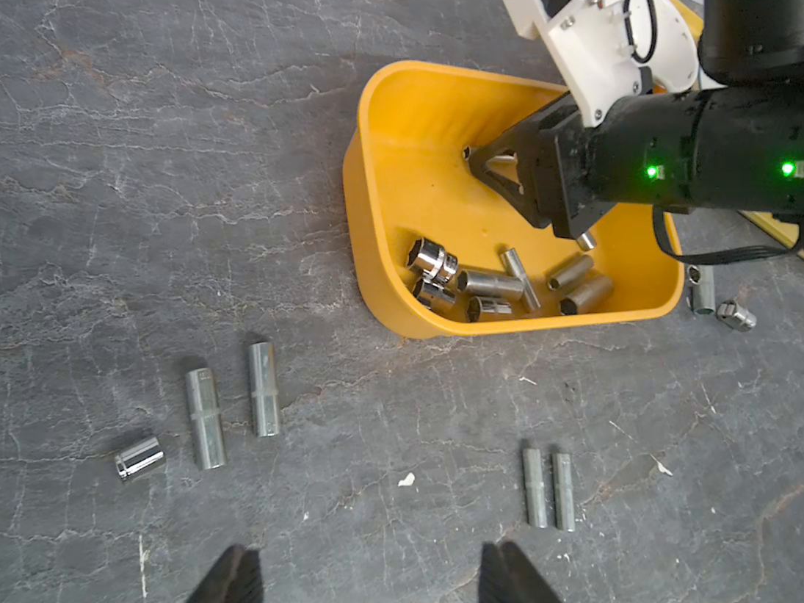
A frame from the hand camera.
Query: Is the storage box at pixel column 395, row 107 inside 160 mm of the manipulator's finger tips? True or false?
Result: False
